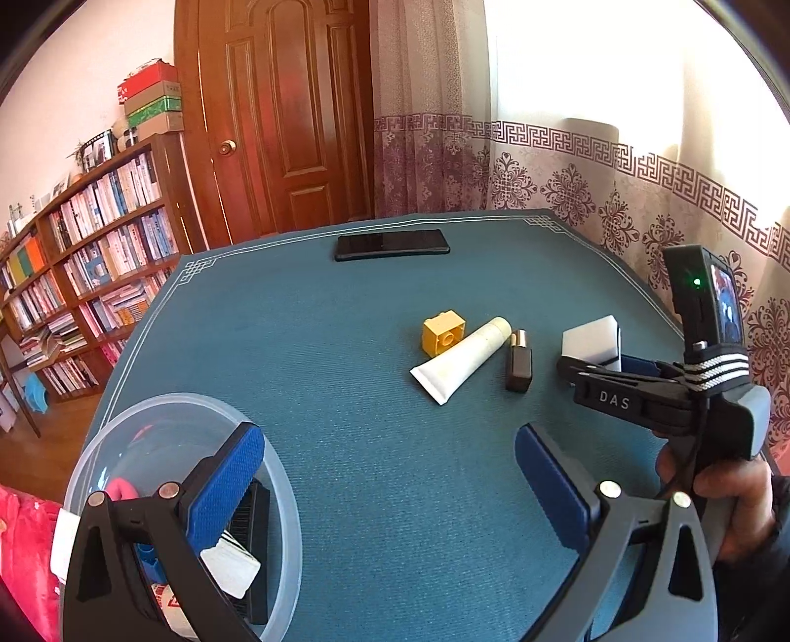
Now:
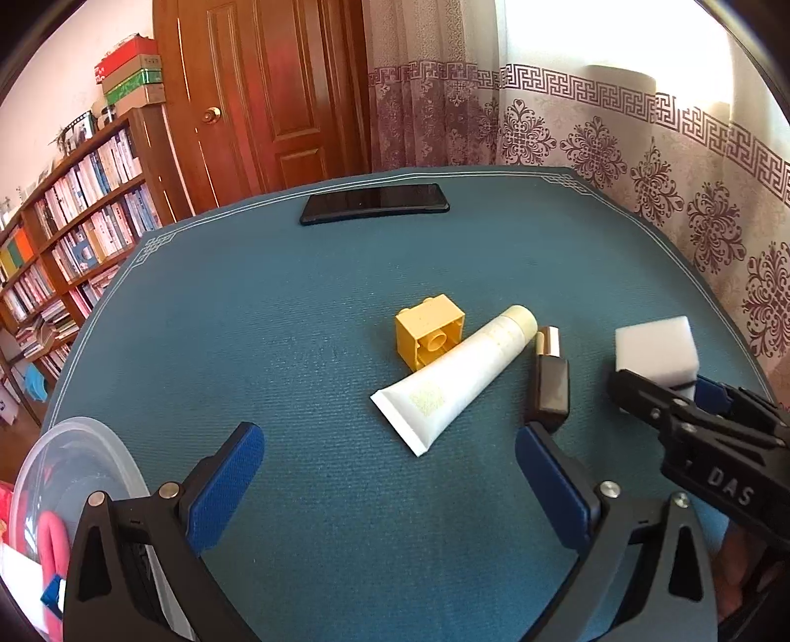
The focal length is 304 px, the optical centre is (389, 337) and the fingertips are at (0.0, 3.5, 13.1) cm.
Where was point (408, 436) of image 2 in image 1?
[434, 393]
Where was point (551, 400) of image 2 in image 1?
[520, 372]
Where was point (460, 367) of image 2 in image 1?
[462, 353]
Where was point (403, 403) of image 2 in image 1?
[430, 374]
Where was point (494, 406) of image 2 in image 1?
[485, 377]
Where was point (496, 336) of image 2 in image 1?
[485, 335]
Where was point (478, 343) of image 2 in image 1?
[473, 339]
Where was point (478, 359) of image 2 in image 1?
[473, 349]
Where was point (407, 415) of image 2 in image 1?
[433, 381]
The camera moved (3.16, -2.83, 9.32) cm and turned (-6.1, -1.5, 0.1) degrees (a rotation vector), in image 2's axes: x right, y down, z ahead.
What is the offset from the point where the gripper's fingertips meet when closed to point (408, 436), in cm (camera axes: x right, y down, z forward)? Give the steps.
Same point in image 1: (434, 393)
Lens distortion: small
Corrected for the turn = (434, 393) rotated by (6.1, 1.5, -0.1) degrees = (442, 360)
Parallax in y = 360 - 436 = -76 px
Pixels from centre = 360 - 337 = 23 px
Depth = (focal length * move down - pixels from centre * move ahead) / parallax = (304 * (-2.83) - 23 * 9.32) / (-76) = (-860.32 - 214.36) / (-76) = -1074.68 / (-76) = 14.1 cm
Right of the camera ≈ 0.9 cm
Down from the camera ≈ 4.8 cm
From the fingertips = (right, down, depth) - fingertips = (0.9, 4.8, 14.1) - (0.0, 3.5, 13.1) = (0.9, 1.3, 1.0) cm
Between the fingers? maybe
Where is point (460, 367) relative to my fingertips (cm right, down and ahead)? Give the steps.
Same point in image 1: (462, 353)
Lens distortion: small
Corrected for the turn = (462, 353) rotated by (6.1, 1.5, -0.1) degrees = (470, 320)
Parallax in y = 320 - 367 = -47 px
Pixels from centre = 320 - 337 = -17 px
Depth = (focal length * move down - pixels from centre * move ahead) / parallax = (304 * (-2.83) - (-17) * 9.32) / (-47) = (-860.32 - (-158.44)) / (-47) = -701.88 / (-47) = 14.9 cm
Right of the camera = (x - centre x) * depth / focal length = (460 - 389) * 14.9 / 304 = 3.5 cm
Down from the camera = (y - centre y) * depth / focal length = (367 - 337) * 14.9 / 304 = 1.5 cm
From the fingertips = (right, down, depth) - fingertips = (3.5, 1.5, 14.9) - (0.0, 3.5, 13.1) = (3.5, -2.0, 1.8) cm
Between the fingers? no
